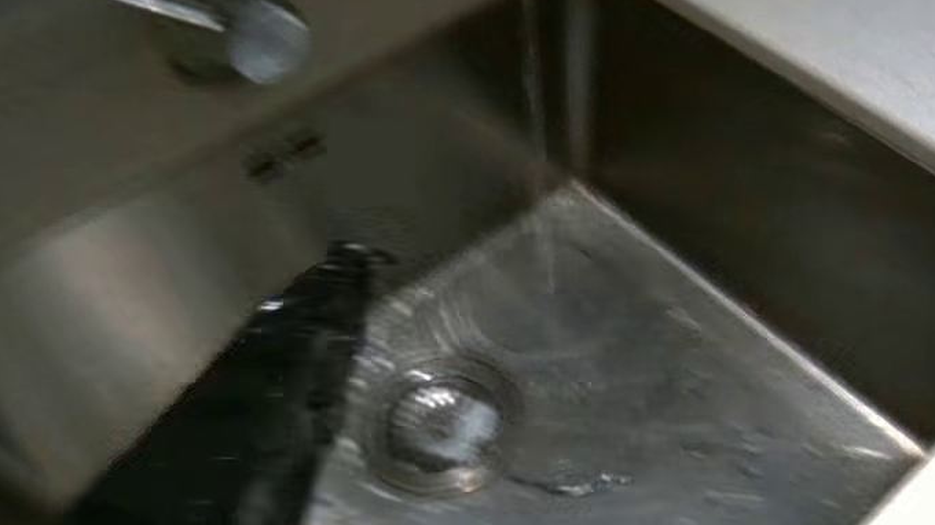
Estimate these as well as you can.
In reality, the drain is 9 cm wide.
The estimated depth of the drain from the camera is 64 cm.
